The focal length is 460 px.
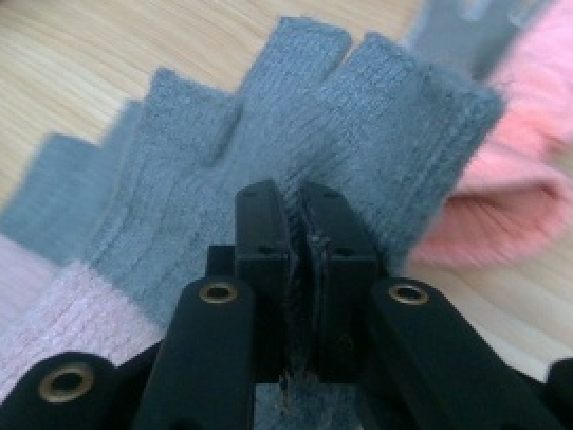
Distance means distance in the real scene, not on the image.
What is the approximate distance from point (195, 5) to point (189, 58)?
0.05m

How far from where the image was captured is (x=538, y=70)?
0.21 m

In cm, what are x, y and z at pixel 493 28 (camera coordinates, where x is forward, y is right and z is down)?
(24.9, 10.8, -9.8)

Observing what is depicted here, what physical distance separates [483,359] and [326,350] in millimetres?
27

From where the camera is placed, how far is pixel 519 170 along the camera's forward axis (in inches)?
7.00

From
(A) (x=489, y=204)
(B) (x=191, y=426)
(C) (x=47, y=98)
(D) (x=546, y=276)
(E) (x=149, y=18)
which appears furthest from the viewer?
(E) (x=149, y=18)

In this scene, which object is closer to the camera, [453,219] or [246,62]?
[453,219]

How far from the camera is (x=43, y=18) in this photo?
0.975 feet

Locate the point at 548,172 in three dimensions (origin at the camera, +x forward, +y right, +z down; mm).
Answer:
(178, 96, -16)

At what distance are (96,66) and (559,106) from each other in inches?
9.77

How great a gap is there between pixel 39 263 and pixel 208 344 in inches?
6.26

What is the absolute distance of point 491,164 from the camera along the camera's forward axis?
0.588 feet

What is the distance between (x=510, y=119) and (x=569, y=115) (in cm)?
2.4

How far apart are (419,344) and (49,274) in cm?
16.9

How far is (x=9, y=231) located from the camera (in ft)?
0.65

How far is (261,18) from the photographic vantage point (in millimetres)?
299

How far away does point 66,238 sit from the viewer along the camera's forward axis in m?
0.20

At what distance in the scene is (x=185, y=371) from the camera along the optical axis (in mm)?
55

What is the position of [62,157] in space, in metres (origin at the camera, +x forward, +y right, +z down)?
(0.224, -0.115, -0.029)

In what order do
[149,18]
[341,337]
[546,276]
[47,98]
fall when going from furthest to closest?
[149,18] > [47,98] > [546,276] > [341,337]

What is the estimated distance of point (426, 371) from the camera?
58 mm

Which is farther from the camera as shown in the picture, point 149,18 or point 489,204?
point 149,18

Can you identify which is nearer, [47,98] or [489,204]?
[489,204]
